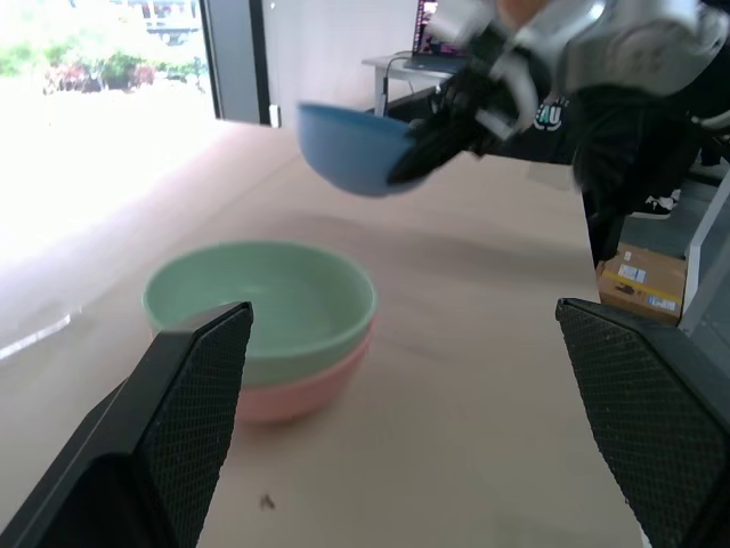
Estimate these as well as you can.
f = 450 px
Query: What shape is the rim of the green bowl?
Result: The green bowl's rim is round.
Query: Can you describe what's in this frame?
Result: A robot arm holds a blue bowl above a light tabletop where a green bowl sits nested in a pink one, with dark gripper jaws in the foreground and a bright window behind.
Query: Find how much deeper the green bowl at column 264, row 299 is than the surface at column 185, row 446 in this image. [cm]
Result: 25.4
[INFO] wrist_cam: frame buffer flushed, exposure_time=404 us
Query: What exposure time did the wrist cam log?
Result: It logged an exposure time of 404 us.
